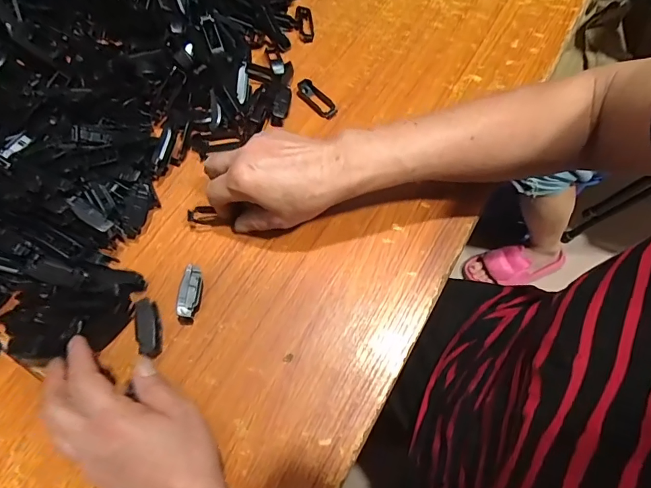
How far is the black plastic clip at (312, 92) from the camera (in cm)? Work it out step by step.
Endpoints: (298, 82), (334, 116)
Physical size ≈ 5.6 cm
Apparent size = √((334 - 298)² + (116 - 82)²) = 50 px
Focal length ≈ 410 px
Depth = focal length × physical size / apparent size = 410 × 5.6 / 50 = 45.9 cm
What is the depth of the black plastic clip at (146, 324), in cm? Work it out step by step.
Endpoints: (146, 297), (149, 358)
Physical size ≈ 5.3 cm
Apparent size = √((149 - 146)² + (358 - 297)²) = 61 px
Depth = focal length × physical size / apparent size = 410 × 5.3 / 61 = 35.6 cm
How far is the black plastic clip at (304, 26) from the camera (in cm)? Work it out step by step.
Endpoints: (301, 6), (308, 43)
Physical size ≈ 4.7 cm
Apparent size = √((308 - 301)² + (43 - 6)²) = 38 px
Depth = focal length × physical size / apparent size = 410 × 4.7 / 38 = 50.7 cm
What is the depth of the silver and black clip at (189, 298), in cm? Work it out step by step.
Endpoints: (196, 266), (183, 323)
Physical size ≈ 5.3 cm
Apparent size = √((196 - 183)² + (323 - 266)²) = 58 px
Depth = focal length × physical size / apparent size = 410 × 5.3 / 58 = 37.5 cm
